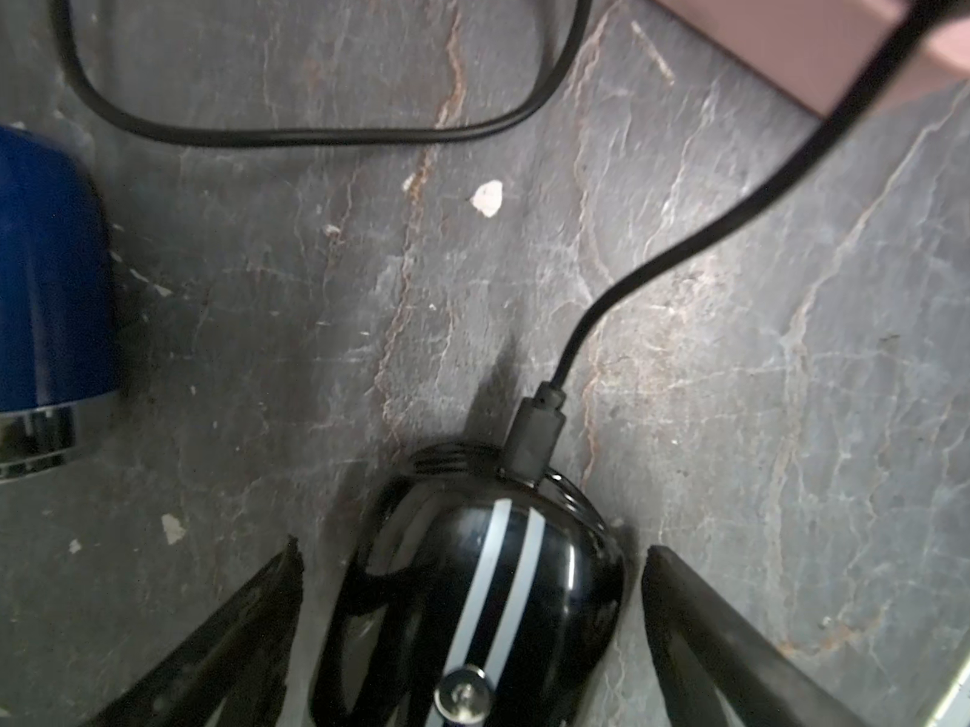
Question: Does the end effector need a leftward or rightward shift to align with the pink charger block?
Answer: Right

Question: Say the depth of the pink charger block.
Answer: Approximately 2.9 inches

